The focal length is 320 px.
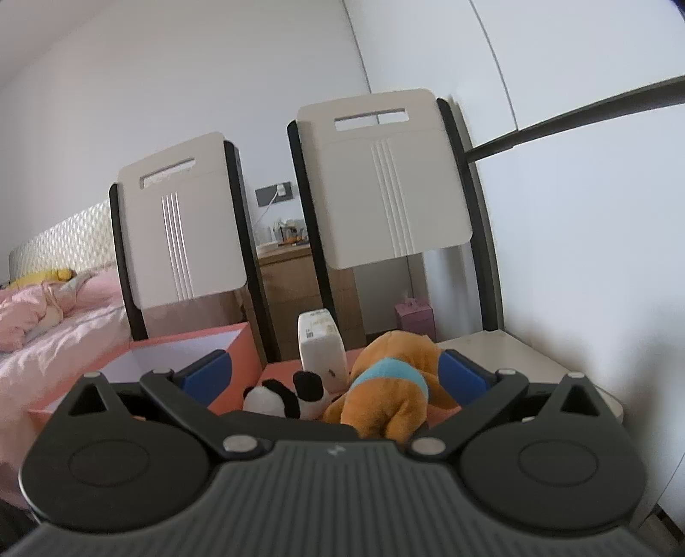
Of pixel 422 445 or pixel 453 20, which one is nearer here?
pixel 422 445

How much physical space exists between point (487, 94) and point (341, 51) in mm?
1254

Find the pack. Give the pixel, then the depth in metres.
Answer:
(321, 347), 0.418 metres

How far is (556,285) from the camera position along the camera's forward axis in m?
0.386

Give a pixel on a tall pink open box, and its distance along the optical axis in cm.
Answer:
(171, 356), 59.6 cm

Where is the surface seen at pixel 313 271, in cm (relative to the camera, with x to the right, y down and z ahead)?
(-6.9, -1.9, 109.2)

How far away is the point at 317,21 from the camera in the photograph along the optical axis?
4.302 feet

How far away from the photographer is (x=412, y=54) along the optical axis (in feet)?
2.376

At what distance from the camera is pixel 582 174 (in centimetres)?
28.3

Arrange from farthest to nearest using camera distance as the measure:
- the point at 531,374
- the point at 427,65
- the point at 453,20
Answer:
the point at 427,65 → the point at 453,20 → the point at 531,374

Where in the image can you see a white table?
(492,347)

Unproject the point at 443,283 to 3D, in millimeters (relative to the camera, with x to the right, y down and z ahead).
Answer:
(369, 23, 1029)

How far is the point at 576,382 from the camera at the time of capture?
68 millimetres

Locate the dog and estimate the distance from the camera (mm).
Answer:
(385, 386), 262 mm

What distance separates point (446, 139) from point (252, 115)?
116.2cm

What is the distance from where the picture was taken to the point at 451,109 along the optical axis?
59.2 centimetres

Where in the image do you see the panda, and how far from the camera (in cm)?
(287,399), 34.8 cm

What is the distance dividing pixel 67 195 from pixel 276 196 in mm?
1406

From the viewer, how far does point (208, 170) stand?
606mm

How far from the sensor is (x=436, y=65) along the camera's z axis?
0.608m

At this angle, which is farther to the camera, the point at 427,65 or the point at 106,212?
the point at 106,212

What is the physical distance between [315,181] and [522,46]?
442mm
